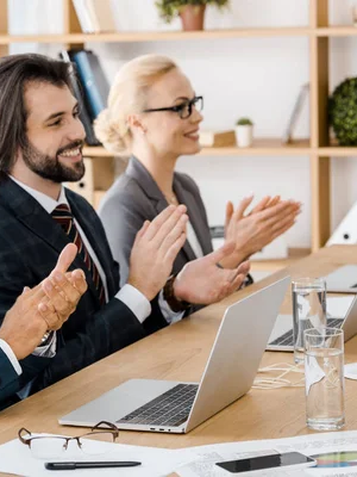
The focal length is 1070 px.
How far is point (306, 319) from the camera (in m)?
2.24
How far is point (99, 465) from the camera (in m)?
1.61
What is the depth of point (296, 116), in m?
4.37
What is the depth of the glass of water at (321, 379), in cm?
176.0
